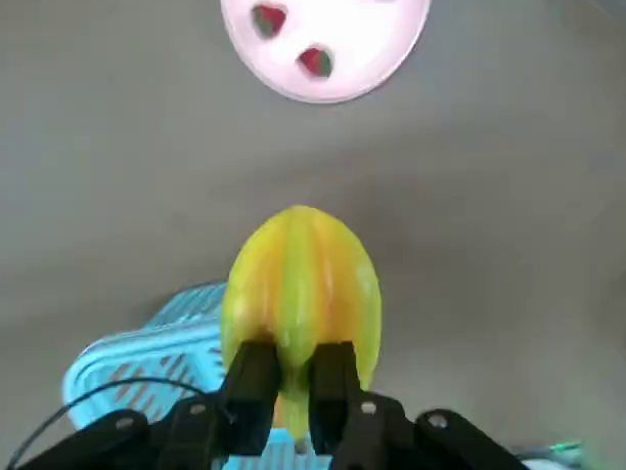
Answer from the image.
**Question:** For my depth test, please say which of the spot at pixel (x=273, y=22) and the spot at pixel (x=259, y=168) is the farther object.
**Answer:** The spot at pixel (x=259, y=168) is farther.

**Question:** For my depth test, please say which of the spot at pixel (x=23, y=28) and the spot at pixel (x=69, y=225) is the farther object.
**Answer:** The spot at pixel (x=69, y=225) is farther.

**Question:** What's the z-distance of the spot at pixel (x=359, y=165) from the camera?
**Answer:** Its depth is about 449 millimeters.

**Question:** At what distance from the camera does the spot at pixel (x=177, y=69) appear?
**Answer:** It's about 426 millimeters away.

